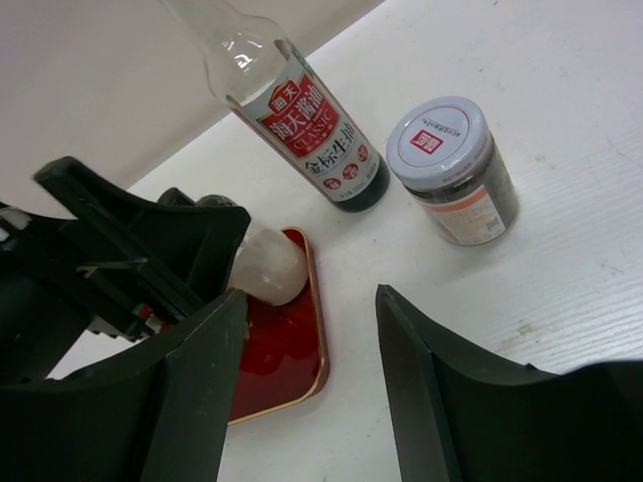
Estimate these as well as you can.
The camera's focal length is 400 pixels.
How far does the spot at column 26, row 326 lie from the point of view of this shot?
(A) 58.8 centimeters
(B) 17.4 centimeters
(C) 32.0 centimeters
B
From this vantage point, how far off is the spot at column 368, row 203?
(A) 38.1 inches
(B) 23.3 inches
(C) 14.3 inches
C
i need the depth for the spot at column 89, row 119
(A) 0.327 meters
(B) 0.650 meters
B
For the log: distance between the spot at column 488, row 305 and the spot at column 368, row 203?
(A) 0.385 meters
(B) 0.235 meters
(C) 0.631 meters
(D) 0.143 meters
D
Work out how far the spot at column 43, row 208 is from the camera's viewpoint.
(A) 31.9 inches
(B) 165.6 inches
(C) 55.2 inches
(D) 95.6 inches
A
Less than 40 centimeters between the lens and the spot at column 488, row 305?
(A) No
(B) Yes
B
